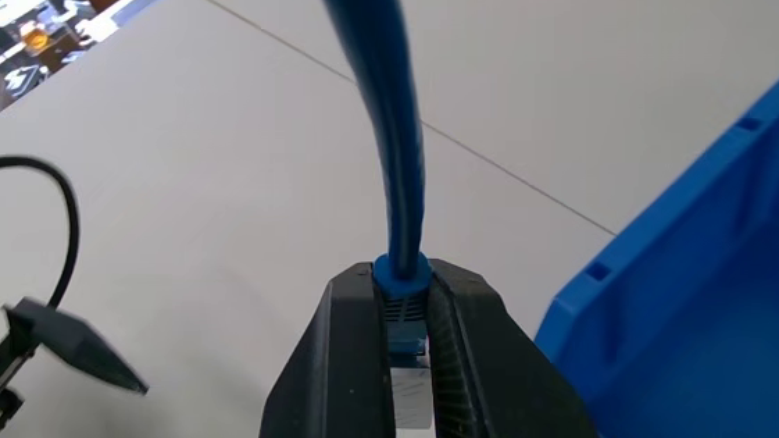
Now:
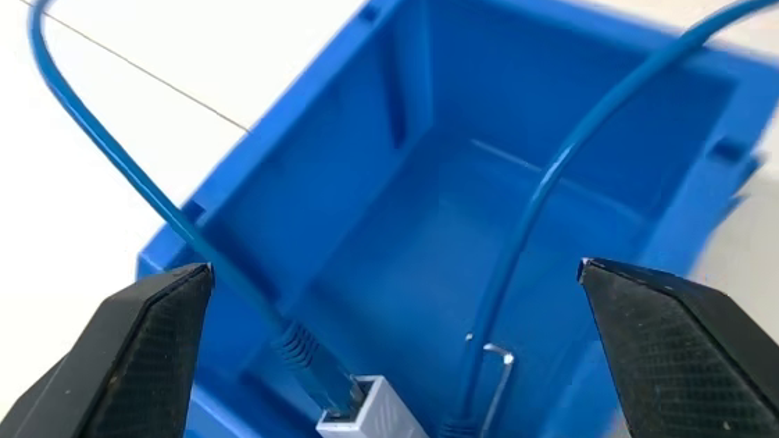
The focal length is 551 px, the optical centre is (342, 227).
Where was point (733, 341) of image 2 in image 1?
on the gripper
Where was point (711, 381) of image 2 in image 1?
on the gripper
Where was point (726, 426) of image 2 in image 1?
on the gripper
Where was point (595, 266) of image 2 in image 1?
on the gripper
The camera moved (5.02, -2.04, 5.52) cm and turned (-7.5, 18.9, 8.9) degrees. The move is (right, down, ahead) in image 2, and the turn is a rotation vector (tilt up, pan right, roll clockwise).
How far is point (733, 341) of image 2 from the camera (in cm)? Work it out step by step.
In image 1: it moves with the camera, so can't triangulate
Depth by eye ≈ 6.7 cm
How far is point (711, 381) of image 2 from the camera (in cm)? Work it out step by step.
In image 1: it moves with the camera, so can't triangulate
Depth by eye ≈ 6.7 cm
